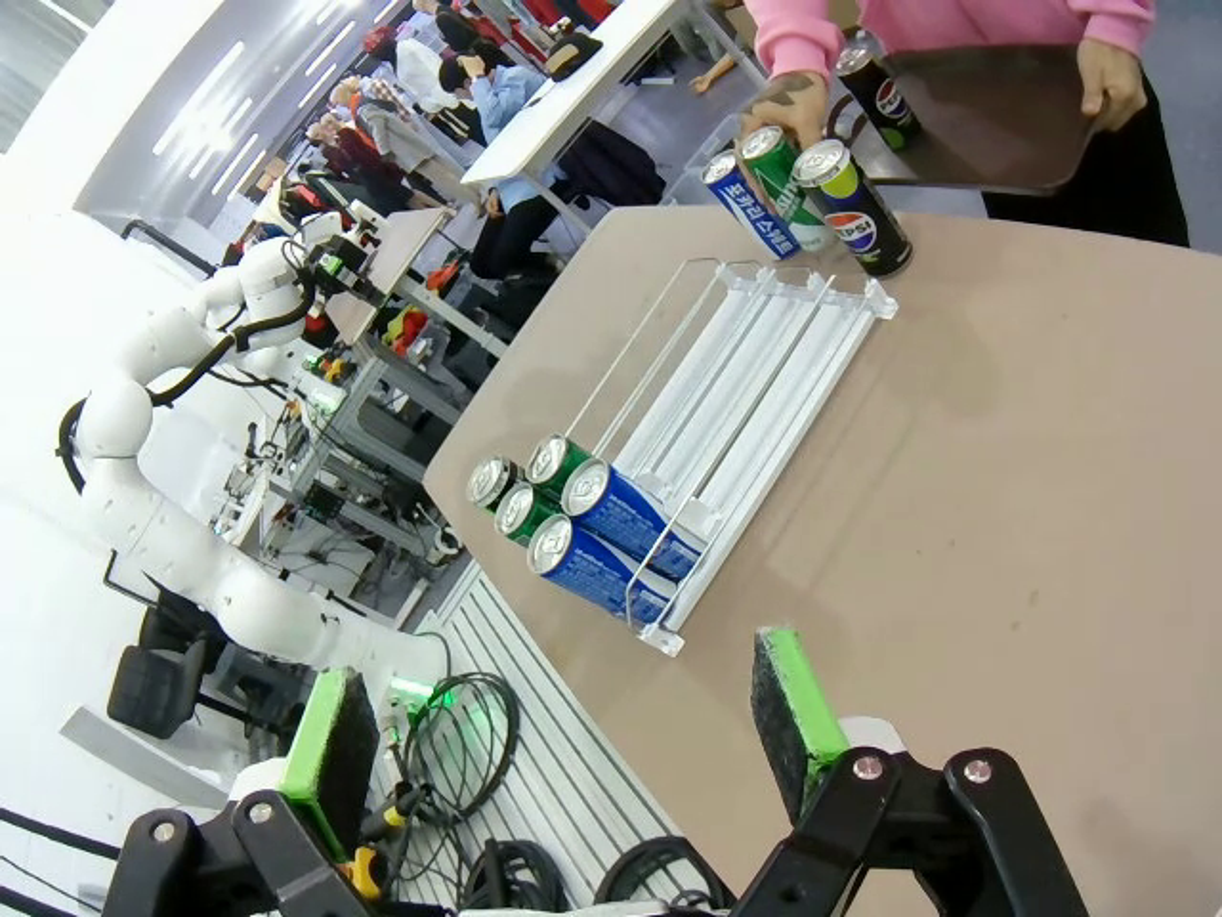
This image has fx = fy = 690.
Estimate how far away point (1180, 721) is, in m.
0.278
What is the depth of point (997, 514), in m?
0.435
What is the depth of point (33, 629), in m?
2.441
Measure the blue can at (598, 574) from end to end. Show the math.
True span ≈ 12.6 cm
Edge pixels: (534, 534), (659, 612)
Apparent span = √((659 − 534)² + (612 − 534)²) = 147 px
